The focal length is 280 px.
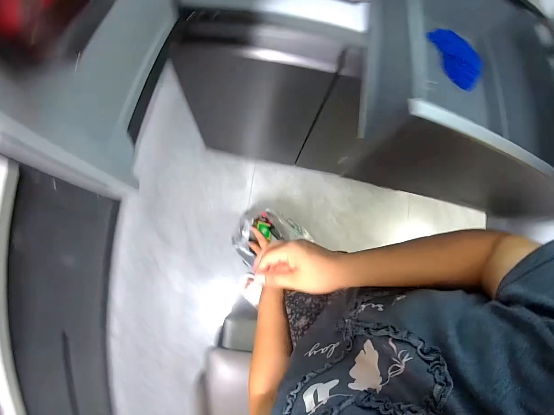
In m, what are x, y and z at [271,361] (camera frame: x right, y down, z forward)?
(-0.013, 0.235, 0.383)

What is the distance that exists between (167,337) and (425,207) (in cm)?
154.6

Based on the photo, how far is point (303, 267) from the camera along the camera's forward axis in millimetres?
335

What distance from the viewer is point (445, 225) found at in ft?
4.199

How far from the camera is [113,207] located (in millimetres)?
1196

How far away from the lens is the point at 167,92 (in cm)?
126.2

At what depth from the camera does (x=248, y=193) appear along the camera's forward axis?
1.331 m

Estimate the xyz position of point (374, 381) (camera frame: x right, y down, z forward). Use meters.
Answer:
(0.089, 0.165, 0.217)

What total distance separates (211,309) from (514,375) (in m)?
1.391

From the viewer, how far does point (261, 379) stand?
1.192ft

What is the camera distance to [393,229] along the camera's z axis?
1.300 m

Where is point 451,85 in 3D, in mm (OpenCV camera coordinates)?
(346, -256, 450)

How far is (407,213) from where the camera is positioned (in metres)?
1.341

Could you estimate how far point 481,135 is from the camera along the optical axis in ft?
0.665
